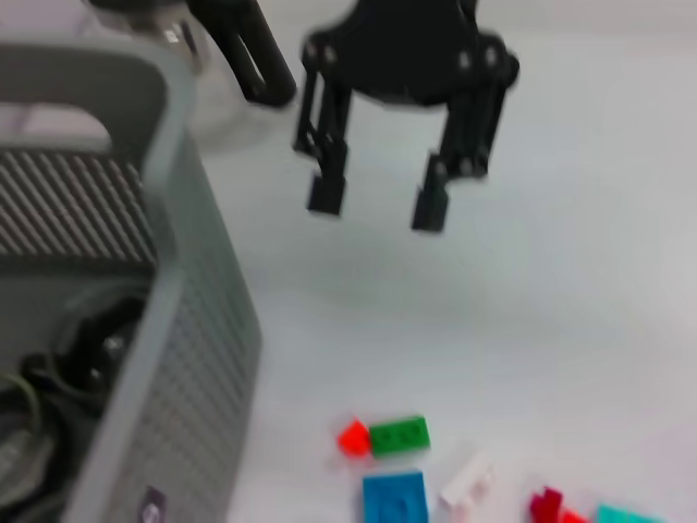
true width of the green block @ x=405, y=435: 1.5 cm
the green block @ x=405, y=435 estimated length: 3.0 cm
